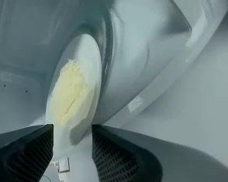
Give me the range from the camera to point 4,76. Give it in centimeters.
23.1 centimeters from the camera.

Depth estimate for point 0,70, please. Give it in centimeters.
Point 0,70 sits about 22.4 centimeters away.

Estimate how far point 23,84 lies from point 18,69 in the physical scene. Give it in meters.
Best guess: 0.051 meters.

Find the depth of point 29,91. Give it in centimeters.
The camera is 27.9 centimeters from point 29,91.

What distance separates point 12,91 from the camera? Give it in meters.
Somewhere near 0.240 meters.

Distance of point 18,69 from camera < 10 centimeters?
nope

